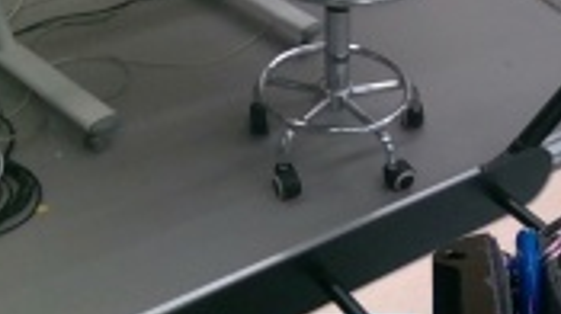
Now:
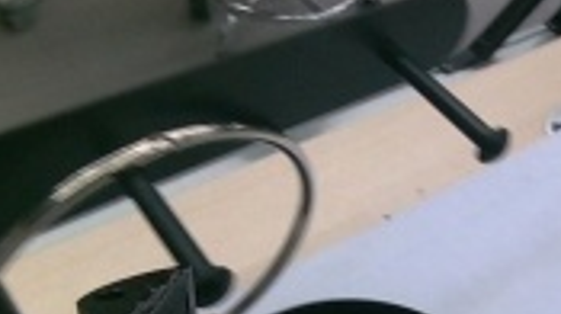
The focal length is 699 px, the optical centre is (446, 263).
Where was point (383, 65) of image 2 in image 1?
[495, 206]
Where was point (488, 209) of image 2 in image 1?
hidden
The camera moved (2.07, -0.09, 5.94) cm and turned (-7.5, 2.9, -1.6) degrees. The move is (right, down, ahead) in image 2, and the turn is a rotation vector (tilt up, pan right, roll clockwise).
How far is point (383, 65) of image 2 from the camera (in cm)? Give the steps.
Match in image 1: (495, 206)
Lens distortion: small
With the camera's turn undone = (495, 206) rotated by (7.5, -2.9, 1.6) degrees = (463, 114)
Disparity in x = 463 - 383 = 80 px
Pixels from centre = 463 - 446 = 17 px
Depth = (focal length × move right - pixels from centre × move ahead) / disparity = (699 × 2.07 - 17 × 5.94) / 80 = (1446.93 - 100.98) / 80 = 1345.95 / 80 = 16.8 cm
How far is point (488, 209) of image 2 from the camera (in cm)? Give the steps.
Match in image 1: hidden, so can't triangulate
Depth ≈ 38.5 cm
